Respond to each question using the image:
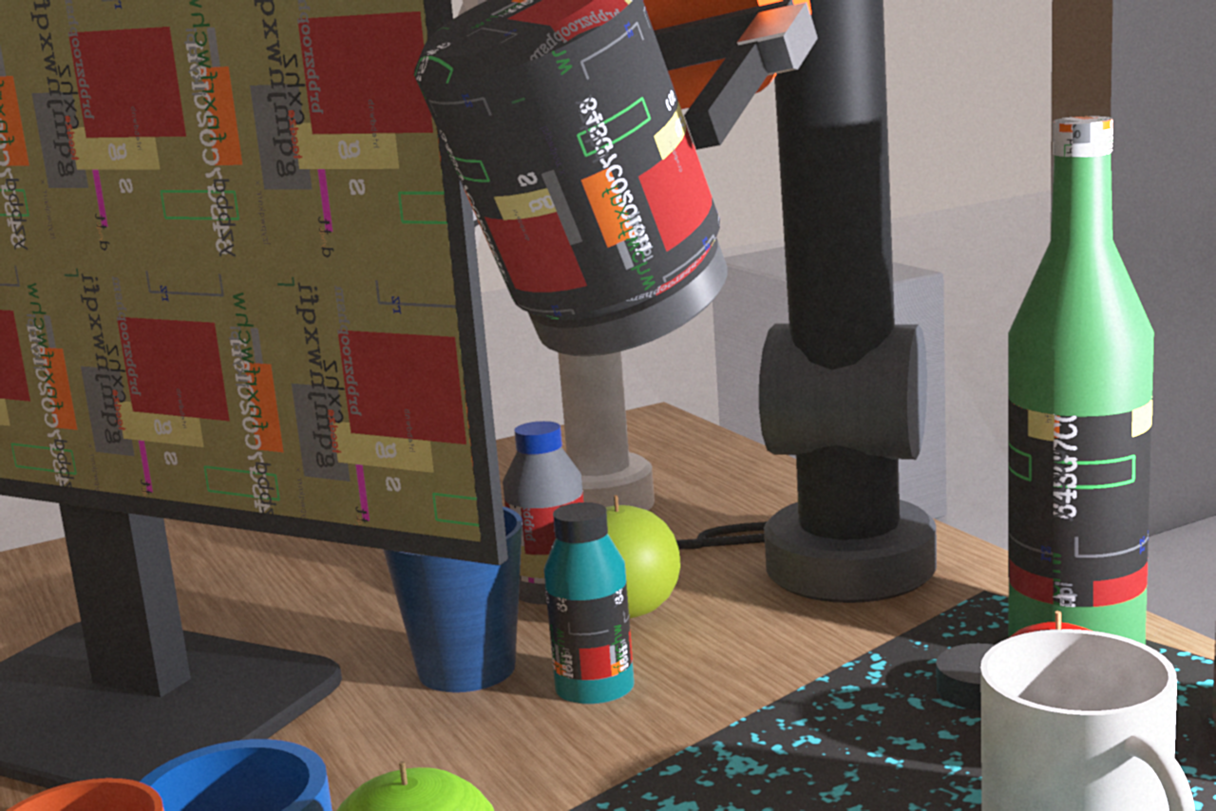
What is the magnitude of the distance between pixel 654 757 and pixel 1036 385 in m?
0.284

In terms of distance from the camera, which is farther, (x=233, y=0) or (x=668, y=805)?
(x=668, y=805)

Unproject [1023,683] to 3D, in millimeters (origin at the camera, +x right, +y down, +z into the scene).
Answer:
(195, 131, 722)

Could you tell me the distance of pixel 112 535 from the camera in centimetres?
87.1

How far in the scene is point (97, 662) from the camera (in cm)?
91.0

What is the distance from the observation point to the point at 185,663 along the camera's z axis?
90.8 centimetres

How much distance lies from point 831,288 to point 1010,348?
127mm

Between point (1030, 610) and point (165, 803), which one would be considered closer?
point (165, 803)

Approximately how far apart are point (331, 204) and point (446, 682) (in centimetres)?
30.9

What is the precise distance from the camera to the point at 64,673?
0.933 meters

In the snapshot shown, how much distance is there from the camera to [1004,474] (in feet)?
10.900

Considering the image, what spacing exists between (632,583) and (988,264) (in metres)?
4.649

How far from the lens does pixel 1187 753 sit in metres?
0.767

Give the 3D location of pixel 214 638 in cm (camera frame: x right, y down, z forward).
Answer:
(-24.8, 14.7, 96.6)

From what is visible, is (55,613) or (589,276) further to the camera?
(55,613)

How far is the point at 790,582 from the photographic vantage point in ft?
3.224

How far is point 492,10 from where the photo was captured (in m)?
0.513

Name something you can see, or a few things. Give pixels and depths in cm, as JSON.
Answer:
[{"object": "jar", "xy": [577, 167], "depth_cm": 48.5}]
